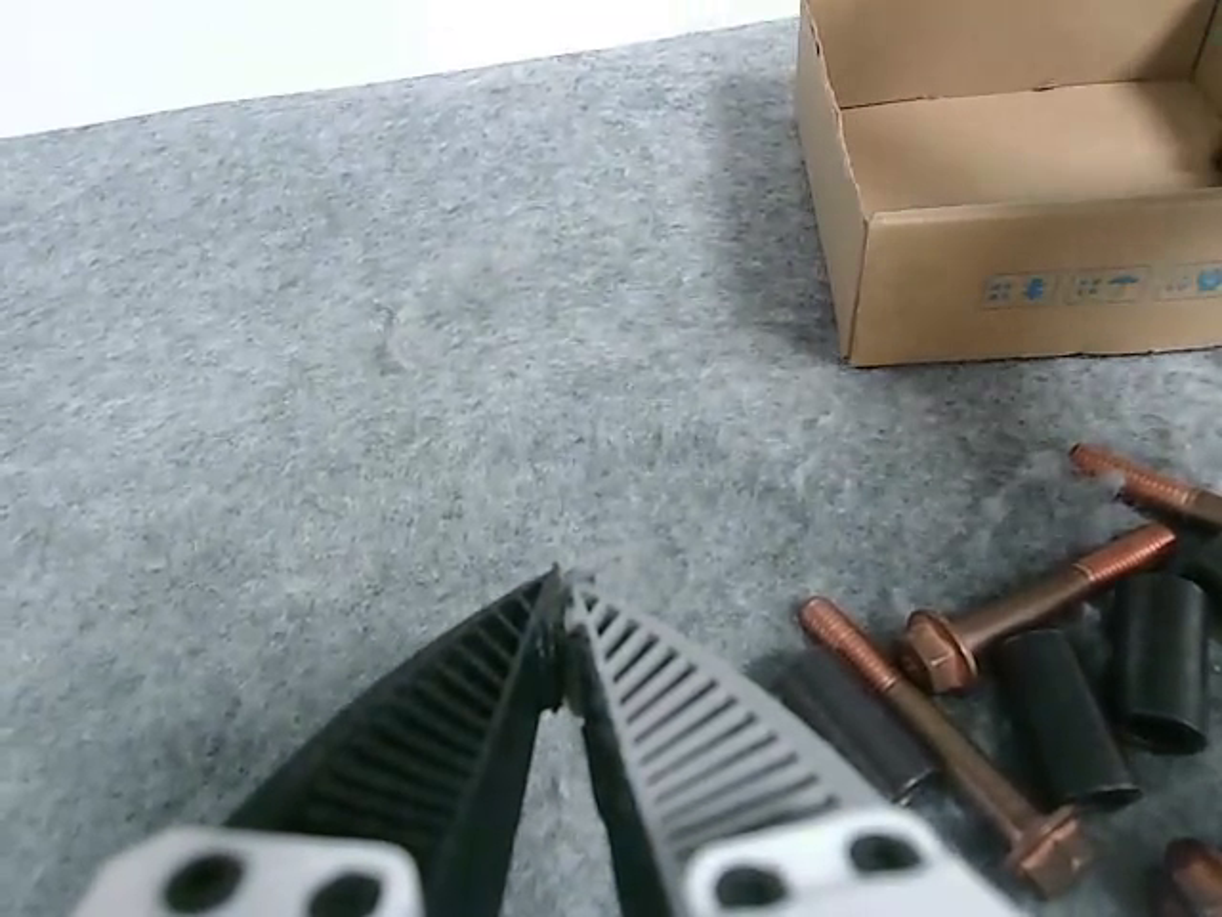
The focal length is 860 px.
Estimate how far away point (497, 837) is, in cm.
9.7
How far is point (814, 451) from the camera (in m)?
0.238
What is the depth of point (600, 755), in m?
0.101
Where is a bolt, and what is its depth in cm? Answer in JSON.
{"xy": [934, 736], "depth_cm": 18.0}
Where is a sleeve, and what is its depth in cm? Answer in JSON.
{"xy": [1062, 717], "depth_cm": 17.4}
